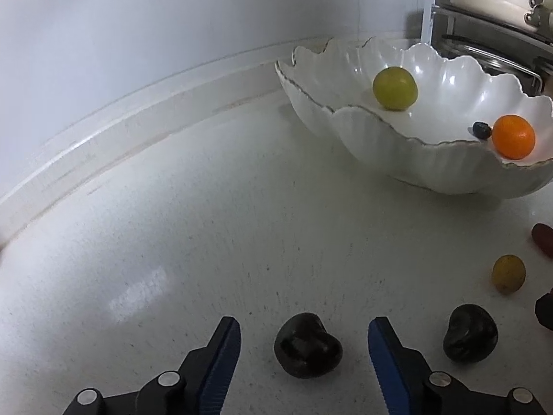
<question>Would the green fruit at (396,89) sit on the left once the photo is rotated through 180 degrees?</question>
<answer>yes</answer>
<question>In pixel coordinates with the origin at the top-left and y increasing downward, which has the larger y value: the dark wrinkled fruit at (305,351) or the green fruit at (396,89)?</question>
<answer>the dark wrinkled fruit</answer>
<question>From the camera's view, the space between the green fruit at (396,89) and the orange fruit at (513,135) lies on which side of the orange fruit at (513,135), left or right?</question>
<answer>left</answer>
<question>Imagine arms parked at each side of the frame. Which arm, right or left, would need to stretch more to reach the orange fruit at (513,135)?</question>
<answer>left</answer>
